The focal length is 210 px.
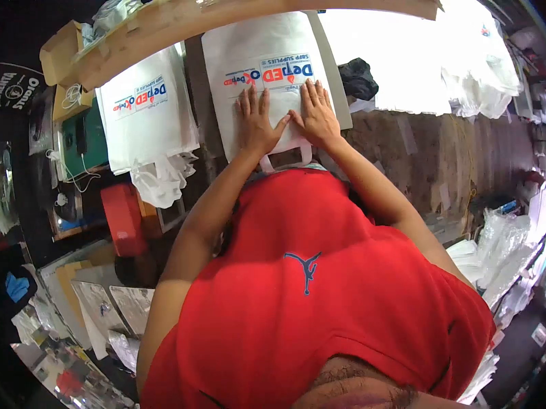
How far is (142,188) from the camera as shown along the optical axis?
23.49 inches

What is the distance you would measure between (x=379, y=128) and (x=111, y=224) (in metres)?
1.806

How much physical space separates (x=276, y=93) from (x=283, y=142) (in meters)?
0.129

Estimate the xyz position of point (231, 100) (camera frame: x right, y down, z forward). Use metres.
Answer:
(-0.102, -0.258, 0.473)

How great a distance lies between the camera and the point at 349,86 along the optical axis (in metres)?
0.541

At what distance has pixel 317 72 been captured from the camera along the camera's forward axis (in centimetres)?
44.9

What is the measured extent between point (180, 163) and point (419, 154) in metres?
1.642

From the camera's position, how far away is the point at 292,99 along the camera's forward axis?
0.473 m

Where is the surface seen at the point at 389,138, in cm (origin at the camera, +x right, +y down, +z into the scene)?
(85.1, -47.7, 131.9)

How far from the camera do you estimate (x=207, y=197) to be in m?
0.387

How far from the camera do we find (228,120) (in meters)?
0.485

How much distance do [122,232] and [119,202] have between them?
0.161m

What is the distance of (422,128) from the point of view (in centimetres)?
128.3

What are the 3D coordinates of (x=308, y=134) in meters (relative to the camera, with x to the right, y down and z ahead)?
(0.083, -0.164, 0.474)

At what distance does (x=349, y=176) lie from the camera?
17.28 inches

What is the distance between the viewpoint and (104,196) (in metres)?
0.879

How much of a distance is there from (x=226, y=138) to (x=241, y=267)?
0.367 m

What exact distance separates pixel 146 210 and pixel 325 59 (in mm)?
1051
